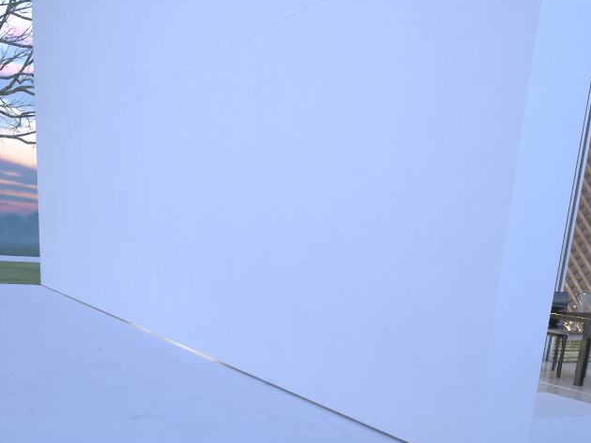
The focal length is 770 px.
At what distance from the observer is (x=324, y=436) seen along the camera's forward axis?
240cm

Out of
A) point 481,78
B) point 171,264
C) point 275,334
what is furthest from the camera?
point 171,264

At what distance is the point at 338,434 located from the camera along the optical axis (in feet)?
8.04

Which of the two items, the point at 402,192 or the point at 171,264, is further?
the point at 171,264

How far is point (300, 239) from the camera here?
3.14 m

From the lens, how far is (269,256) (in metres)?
3.38

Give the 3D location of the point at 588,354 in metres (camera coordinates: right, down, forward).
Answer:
(1.52, 0.67, 4.07)

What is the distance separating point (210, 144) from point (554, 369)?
7.14 feet

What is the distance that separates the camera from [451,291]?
2266mm

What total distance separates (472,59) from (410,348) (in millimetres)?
774

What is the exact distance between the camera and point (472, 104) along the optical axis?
7.53 ft

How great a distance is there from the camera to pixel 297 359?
3.08m

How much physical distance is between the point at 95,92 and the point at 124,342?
2.53 metres

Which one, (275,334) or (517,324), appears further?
(275,334)

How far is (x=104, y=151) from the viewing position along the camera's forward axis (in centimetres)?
609

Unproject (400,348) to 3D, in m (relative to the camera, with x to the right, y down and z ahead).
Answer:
(0.33, 0.38, 2.45)

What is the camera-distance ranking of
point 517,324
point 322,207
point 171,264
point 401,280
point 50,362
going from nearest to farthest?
point 517,324
point 401,280
point 322,207
point 50,362
point 171,264

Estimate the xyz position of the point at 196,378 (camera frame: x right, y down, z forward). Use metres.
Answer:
(-0.43, 0.65, 3.36)

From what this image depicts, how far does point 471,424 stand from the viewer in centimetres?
210

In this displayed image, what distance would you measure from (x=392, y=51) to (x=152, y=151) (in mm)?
2557

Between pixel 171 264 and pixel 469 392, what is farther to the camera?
pixel 171 264

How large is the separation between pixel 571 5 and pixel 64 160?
5.98m

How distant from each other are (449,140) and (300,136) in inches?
36.8
